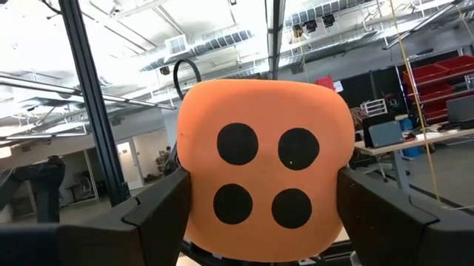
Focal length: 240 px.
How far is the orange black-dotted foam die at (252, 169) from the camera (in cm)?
9.6
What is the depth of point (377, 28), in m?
4.294
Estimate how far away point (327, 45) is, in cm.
449.3
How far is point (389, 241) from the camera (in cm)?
6.9
